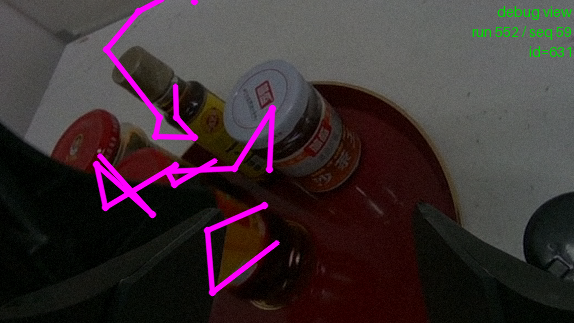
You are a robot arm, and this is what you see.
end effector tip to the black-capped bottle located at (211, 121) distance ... 18 centimetres
